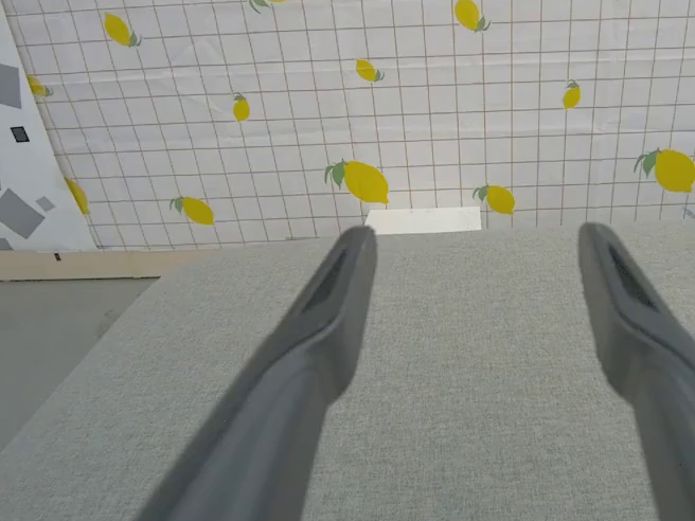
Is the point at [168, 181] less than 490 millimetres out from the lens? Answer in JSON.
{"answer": false}
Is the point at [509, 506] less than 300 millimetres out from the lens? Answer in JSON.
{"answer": true}
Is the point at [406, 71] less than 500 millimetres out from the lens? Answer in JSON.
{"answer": false}
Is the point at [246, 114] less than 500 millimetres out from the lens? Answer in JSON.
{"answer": false}
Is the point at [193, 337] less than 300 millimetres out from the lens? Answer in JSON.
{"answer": false}
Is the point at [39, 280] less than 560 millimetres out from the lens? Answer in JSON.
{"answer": false}
